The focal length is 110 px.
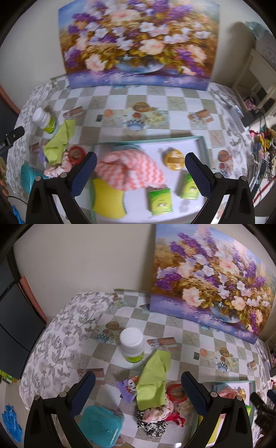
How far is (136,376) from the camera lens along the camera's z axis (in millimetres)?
245

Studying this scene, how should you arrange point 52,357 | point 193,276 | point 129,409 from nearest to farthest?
point 129,409 → point 193,276 → point 52,357

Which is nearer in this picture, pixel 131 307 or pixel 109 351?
pixel 109 351

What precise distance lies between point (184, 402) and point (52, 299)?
45.77 inches

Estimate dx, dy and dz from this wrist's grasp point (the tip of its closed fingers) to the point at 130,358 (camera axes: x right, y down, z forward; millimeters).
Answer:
(-16, 5, 128)

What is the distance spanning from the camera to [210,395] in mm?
63

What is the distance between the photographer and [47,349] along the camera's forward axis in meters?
0.336

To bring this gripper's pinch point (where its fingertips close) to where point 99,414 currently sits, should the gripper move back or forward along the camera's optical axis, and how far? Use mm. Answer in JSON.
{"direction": "forward", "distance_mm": 25}

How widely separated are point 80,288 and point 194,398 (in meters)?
0.720

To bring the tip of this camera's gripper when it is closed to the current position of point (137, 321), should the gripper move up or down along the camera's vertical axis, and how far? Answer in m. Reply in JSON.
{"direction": "up", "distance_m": 0.109}

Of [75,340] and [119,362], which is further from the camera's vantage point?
[75,340]

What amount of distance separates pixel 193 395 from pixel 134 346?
15.6 cm

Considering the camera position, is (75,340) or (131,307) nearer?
(75,340)

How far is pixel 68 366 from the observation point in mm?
296

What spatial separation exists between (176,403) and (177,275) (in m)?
0.384

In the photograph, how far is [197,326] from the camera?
356 mm

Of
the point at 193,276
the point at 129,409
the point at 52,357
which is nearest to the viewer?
the point at 129,409

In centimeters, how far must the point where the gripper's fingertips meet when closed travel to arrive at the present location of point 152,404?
13.6

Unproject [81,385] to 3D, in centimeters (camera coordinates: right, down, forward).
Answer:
(-5.0, 3.8, 7.9)

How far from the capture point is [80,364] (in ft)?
0.987

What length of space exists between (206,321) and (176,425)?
0.376m

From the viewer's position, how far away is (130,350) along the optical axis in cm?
23.1

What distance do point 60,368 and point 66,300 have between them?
62.2cm

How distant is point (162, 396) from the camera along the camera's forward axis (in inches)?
8.56

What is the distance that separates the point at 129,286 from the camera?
1.507ft

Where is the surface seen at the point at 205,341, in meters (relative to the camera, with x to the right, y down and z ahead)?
(0.240, -0.003, 0.323)

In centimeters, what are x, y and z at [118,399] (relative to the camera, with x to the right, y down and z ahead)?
(-5.0, 15.1, 24.6)
